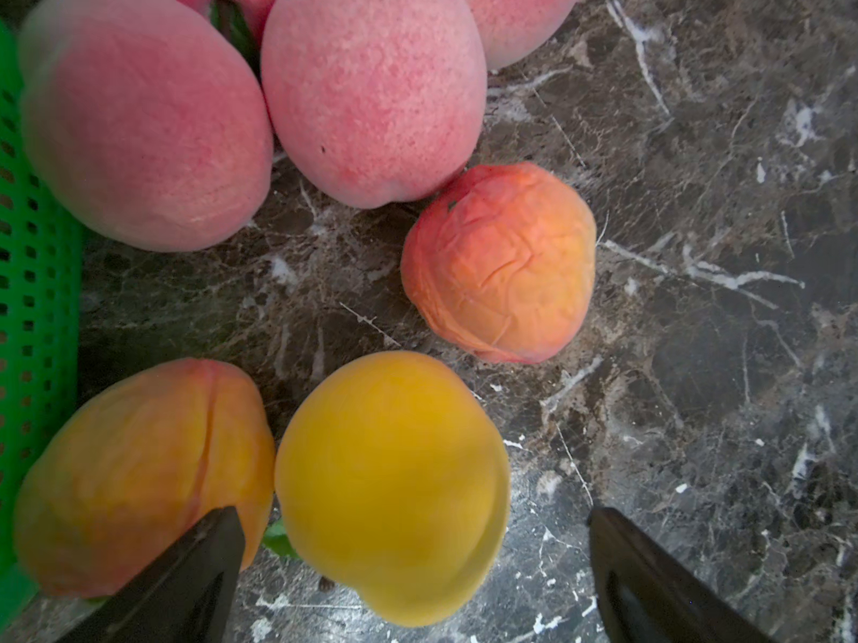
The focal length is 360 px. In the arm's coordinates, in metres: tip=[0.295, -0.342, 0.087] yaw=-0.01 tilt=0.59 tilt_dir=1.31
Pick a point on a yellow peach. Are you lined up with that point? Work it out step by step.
Yellow peach: pixel (392, 445)
Going straight down, the gripper lands at: (410, 519)
Error right in the picture ≈ -0.005 m
Error up in the picture ≈ 0.018 m
Picture right, in the arm's axes = (cos(yaw), sin(yaw)) = (cos(-0.01), sin(-0.01)) = (1.000, -0.010)
Picture up, in the arm's axes = (-sin(yaw), cos(yaw)) = (0.010, 1.000)
Move = error right × picture right + error up × picture up = -0.005 × (1.000, -0.010) + 0.018 × (0.010, 1.000) = (-0.005, 0.018) m
New position = tip + move = (0.295, -0.342) + (-0.005, 0.018) = (0.290, -0.324) m
Length of the move = √((-0.005)² + 0.018²) = 0.019 m
Lined up (within 0.02 m)? 0.019 < 0.02, so yes
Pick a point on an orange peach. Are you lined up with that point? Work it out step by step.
Orange peach: pixel (140, 472)
Going straight down, the gripper lands at: (410, 519)
Error right in the picture ≈ -0.073 m
Error up in the picture ≈ 0.011 m
Picture right, in the arm's axes = (cos(yaw), sin(yaw)) = (cos(-0.01), sin(-0.01)) = (1.000, -0.010)
Picture up, in the arm's axes = (-sin(yaw), cos(yaw)) = (0.010, 1.000)
Move = error right × picture right + error up × picture up = -0.073 × (1.000, -0.010) + 0.011 × (0.010, 1.000) = (-0.073, 0.012) m
New position = tip + move = (0.295, -0.342) + (-0.073, 0.012) = (0.222, -0.330) m
Length of the move = √((-0.073)² + 0.012²) = 0.074 m
Lined up (within 0.02 m)? 0.074 ≥ 0.02, so no
